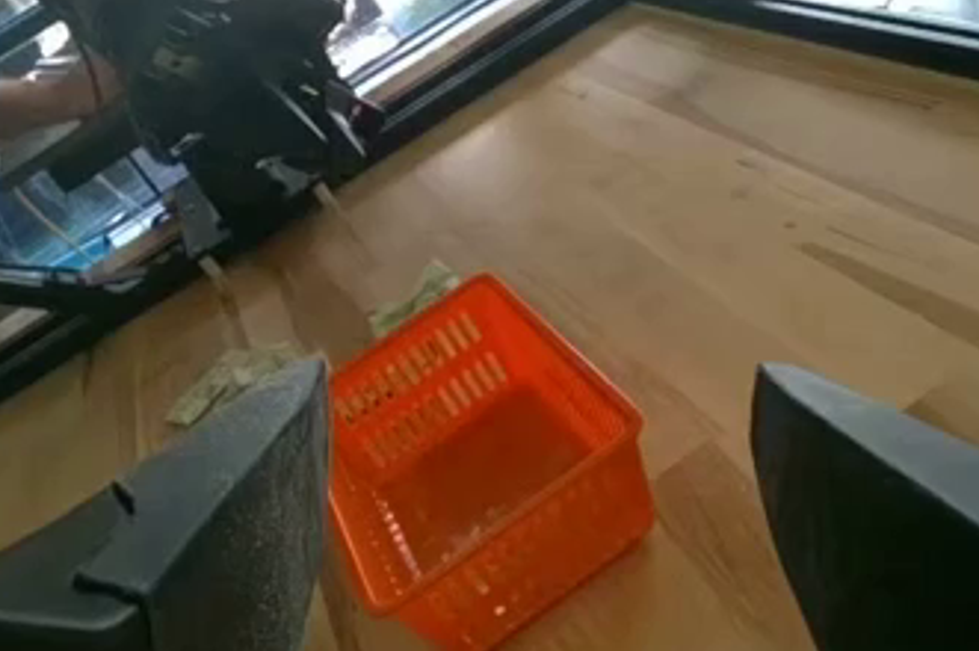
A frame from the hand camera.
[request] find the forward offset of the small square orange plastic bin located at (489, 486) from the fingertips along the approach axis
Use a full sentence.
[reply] Counting only the direction the gripper points, the small square orange plastic bin is ahead of the jaw tips by 0.259 metres.
